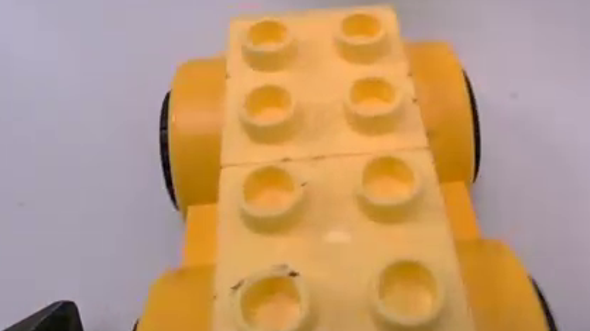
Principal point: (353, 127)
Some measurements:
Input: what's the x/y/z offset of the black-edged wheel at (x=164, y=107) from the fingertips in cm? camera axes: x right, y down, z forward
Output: (-3.9, -3.9, 1.6)
